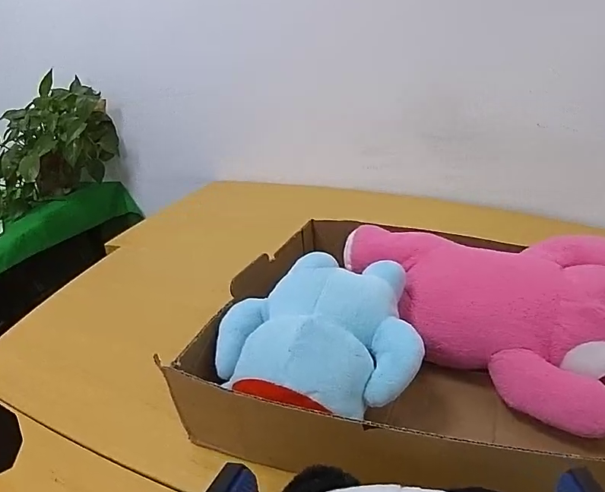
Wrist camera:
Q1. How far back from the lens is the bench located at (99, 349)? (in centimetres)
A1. About 56 cm.

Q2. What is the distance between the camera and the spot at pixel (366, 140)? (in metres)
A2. 0.99 m, roughly.

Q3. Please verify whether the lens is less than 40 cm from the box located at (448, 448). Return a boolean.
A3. true

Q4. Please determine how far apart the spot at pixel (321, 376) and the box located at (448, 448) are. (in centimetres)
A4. Just about 11 cm.

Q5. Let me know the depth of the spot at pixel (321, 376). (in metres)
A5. Maybe 0.35 m.

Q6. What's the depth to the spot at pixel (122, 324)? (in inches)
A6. The camera is 24 in from the spot at pixel (122, 324).

